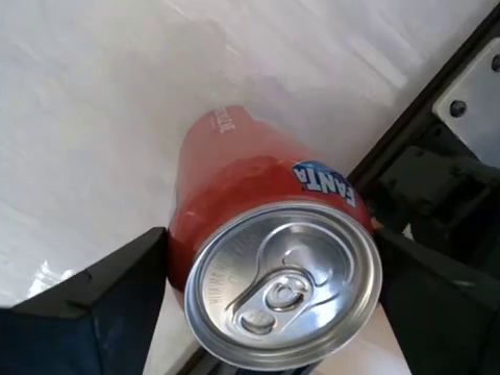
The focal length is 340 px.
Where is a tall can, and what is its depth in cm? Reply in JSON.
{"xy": [276, 266], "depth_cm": 8.8}
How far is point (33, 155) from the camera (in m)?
0.19
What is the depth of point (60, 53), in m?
0.17
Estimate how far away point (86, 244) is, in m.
0.21
